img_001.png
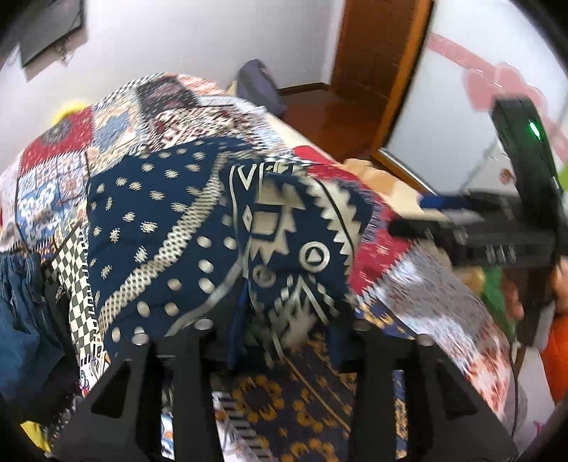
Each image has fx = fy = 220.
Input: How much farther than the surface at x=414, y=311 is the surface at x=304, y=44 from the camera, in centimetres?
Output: by 107.7 cm
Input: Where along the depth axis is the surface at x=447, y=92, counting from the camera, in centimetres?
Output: Somewhere near 61.6 cm.
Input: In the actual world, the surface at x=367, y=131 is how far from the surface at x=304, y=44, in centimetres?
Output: I'd say 90.0 cm.
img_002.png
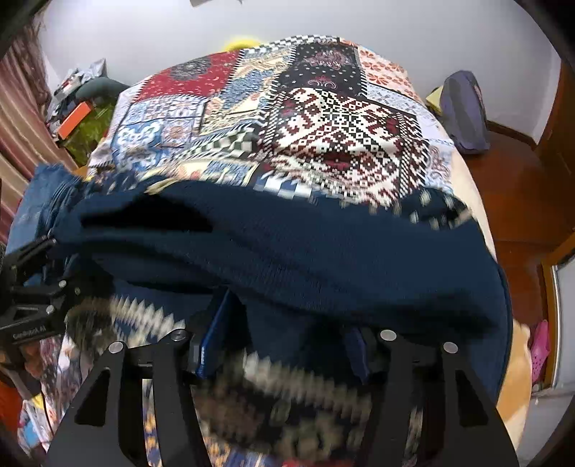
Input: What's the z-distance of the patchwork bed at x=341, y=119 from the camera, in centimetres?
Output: 25.8 cm, roughly.
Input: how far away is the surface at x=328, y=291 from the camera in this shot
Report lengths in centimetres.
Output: About 9.0 cm from the camera.
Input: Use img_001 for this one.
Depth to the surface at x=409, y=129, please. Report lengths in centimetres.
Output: 89.6 cm or so.
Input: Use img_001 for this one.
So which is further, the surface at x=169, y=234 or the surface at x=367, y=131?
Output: The surface at x=367, y=131, I'd say.
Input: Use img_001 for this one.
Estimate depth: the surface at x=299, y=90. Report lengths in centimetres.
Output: Depth: 167.2 cm.
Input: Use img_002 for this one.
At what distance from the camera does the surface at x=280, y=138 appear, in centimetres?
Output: Roughly 26.9 cm.
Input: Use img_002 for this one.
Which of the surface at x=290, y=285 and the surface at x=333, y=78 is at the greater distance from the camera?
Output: It's the surface at x=333, y=78.
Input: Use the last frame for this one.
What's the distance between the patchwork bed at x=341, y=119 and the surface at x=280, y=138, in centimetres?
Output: Roughly 8.7 cm.
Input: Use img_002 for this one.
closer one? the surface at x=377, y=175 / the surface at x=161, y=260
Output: The surface at x=161, y=260, by the look of it.
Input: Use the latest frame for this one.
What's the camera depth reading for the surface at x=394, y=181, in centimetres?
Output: Around 24.2 cm.
